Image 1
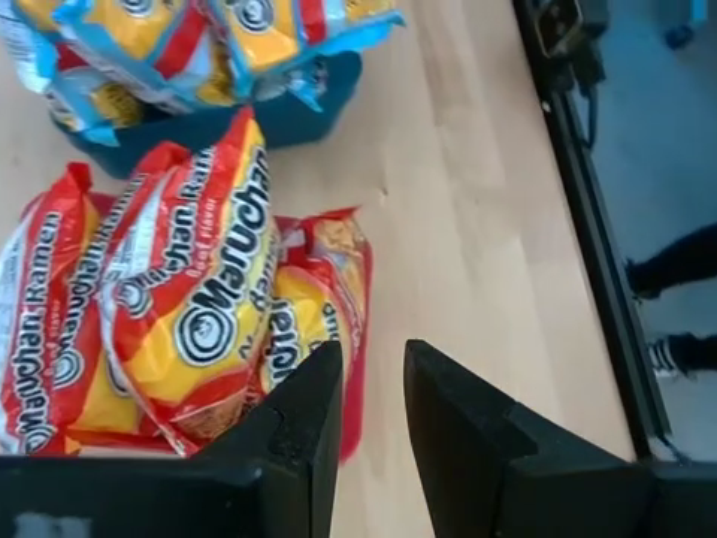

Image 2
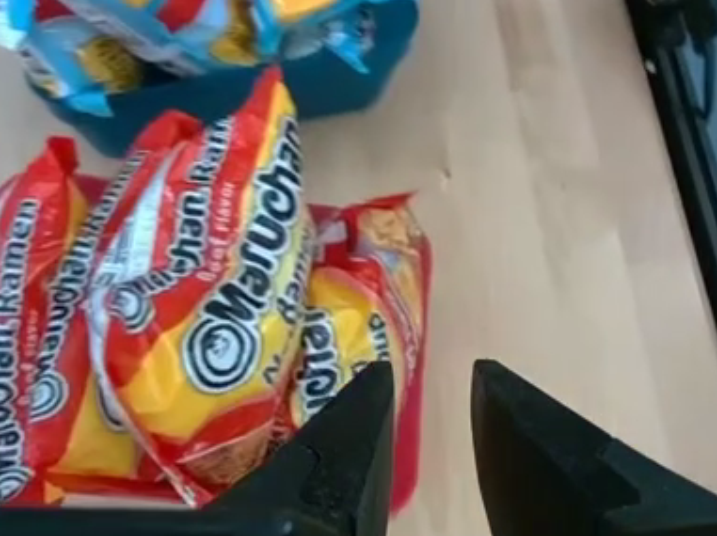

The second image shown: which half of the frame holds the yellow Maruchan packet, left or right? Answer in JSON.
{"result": "left"}
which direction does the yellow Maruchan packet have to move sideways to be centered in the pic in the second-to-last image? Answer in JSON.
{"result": "right"}
